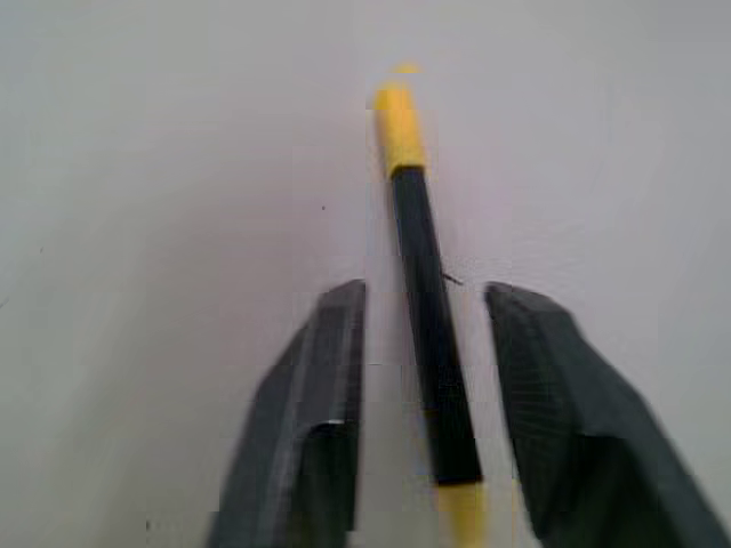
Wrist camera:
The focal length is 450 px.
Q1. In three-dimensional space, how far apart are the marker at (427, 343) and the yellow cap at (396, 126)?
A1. I get 6.9 cm.

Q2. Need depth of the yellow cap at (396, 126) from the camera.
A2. Around 13.7 cm.

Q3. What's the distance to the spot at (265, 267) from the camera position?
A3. The camera is 12.3 cm from the spot at (265, 267).

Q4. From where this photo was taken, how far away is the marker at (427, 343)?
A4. It's about 10.5 cm away.

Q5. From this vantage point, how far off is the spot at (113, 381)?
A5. Maybe 10.9 cm.

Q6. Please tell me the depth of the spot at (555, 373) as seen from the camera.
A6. Looks like 6.6 cm.

